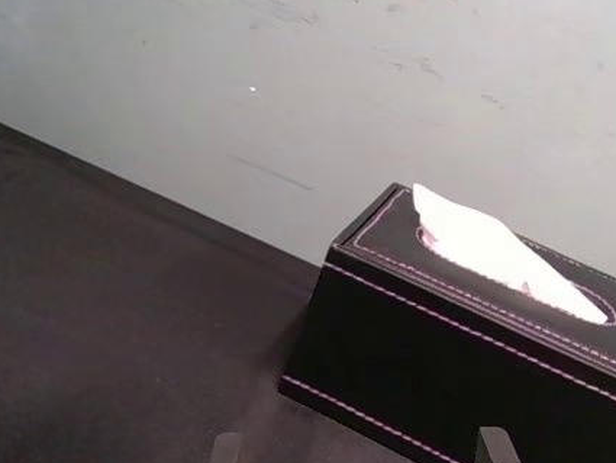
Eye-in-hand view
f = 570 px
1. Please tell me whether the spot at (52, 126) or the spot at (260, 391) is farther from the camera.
the spot at (52, 126)
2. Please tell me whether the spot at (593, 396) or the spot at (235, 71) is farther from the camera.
the spot at (235, 71)
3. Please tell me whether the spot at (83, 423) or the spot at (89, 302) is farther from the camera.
the spot at (89, 302)
